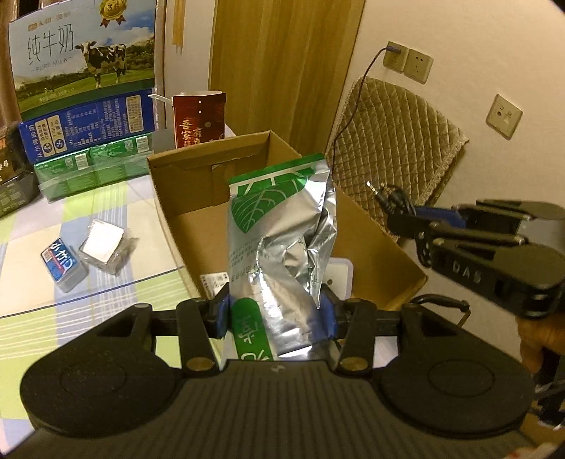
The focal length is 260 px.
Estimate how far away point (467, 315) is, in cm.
41.7
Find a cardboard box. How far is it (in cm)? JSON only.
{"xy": [191, 177], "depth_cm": 39.7}
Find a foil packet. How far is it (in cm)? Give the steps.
Location: (281, 219)
Edge pixels: (228, 257), (329, 256)
Size in pixels = √((329 - 228)² + (257 - 256)²) = 101 px
Real size ≈ 5.5 cm
Distance = focal length · real size / size in pixels = 260 · 5.5 / 101 = 14.2 cm
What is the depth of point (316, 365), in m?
0.060
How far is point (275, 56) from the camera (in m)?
0.650
